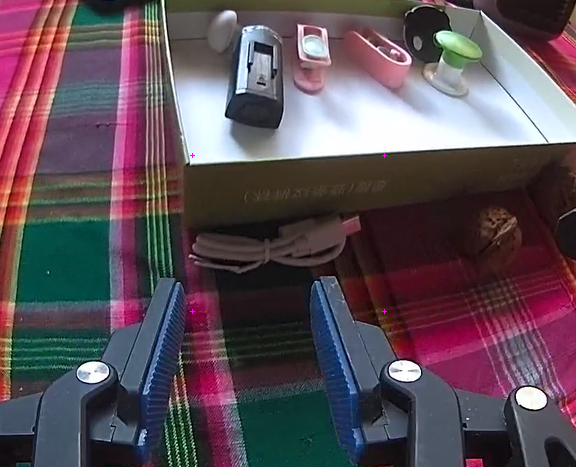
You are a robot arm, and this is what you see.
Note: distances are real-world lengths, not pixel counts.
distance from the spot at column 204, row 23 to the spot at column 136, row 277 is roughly seventeen centimetres
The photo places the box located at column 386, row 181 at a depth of seventeen centimetres.
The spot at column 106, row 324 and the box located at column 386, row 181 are twelve centimetres apart.
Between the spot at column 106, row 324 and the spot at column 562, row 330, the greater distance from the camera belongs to the spot at column 562, row 330.
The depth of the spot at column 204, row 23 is twenty-four centimetres.
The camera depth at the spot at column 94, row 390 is seven centimetres.
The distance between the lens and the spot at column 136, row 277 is fifteen centimetres.
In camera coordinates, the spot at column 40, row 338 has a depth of thirteen centimetres.
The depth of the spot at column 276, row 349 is fifteen centimetres.
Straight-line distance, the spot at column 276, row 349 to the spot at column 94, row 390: eight centimetres.
